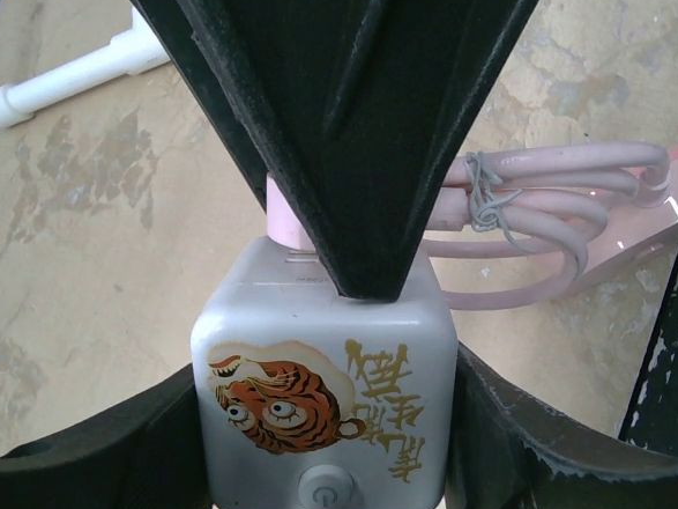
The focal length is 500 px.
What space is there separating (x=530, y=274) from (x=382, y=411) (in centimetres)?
21.5

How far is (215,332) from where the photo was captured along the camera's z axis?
0.331 feet

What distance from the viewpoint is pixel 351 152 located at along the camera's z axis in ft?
0.286

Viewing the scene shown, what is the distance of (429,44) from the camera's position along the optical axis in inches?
3.30

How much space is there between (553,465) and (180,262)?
1.189 ft

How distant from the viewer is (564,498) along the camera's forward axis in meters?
0.060

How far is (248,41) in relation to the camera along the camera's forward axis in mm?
76

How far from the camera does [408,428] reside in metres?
0.106

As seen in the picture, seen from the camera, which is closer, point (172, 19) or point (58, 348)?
point (172, 19)

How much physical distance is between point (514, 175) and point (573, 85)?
0.749 feet

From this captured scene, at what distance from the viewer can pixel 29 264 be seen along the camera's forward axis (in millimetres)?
456

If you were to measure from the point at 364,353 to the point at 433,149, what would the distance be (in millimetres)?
42

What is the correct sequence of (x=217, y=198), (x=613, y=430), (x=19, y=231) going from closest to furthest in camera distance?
(x=613, y=430)
(x=217, y=198)
(x=19, y=231)

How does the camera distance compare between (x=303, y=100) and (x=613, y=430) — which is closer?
(x=303, y=100)

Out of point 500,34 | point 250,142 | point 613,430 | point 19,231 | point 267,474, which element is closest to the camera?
point 500,34

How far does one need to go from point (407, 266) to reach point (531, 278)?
8.54 inches

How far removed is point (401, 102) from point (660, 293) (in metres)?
0.246

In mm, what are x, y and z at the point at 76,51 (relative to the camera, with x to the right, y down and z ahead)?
(-257, -199, 504)

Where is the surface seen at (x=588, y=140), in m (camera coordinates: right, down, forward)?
(0.153, -0.070, 0.296)

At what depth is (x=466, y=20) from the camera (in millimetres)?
82

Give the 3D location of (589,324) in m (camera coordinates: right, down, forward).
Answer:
(0.142, 0.040, 0.271)

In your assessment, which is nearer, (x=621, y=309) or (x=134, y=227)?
(x=621, y=309)

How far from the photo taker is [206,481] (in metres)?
0.113
